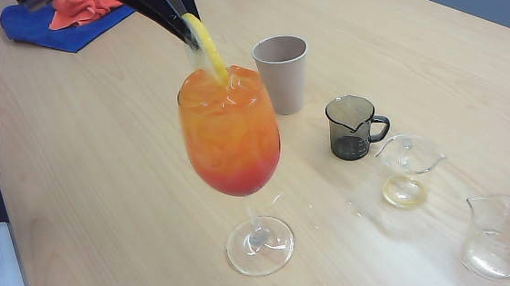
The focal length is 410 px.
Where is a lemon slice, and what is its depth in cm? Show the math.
Position in the image: (197, 28)
Opposite edges: (188, 12), (227, 82)
Span in pixels = sqrt((227 - 188)^2 + (82 - 12)^2) = 80 px
Real span ≈ 6.1 cm
Distance from the camera = focal length * real span / span in pixels = 410 * 6.1 / 80 = 31.3 cm
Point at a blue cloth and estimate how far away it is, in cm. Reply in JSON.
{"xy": [24, 25], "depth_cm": 89.8}
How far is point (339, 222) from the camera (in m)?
0.457
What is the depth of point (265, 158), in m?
0.314
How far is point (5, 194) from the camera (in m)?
0.544
